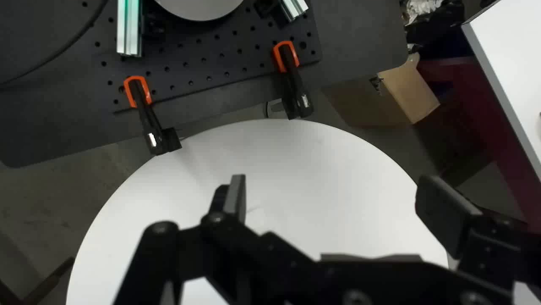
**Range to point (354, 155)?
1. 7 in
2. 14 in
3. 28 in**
3

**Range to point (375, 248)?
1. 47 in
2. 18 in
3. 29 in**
3

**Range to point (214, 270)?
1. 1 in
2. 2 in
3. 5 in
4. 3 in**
3

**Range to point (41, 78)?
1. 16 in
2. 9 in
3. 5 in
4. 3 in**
1

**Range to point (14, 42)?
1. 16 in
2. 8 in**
1

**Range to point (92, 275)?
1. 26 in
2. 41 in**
1

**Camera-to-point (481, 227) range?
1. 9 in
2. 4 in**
2

